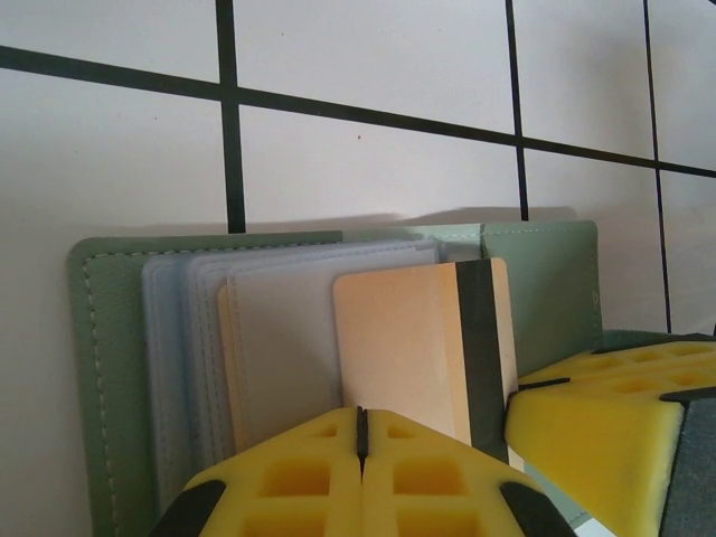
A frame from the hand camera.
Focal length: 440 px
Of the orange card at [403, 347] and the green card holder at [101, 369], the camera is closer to the green card holder.
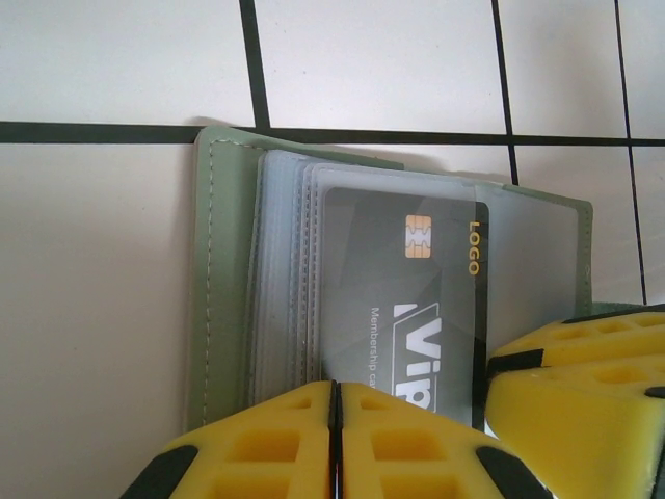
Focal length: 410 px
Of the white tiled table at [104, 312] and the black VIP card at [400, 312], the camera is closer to the white tiled table.
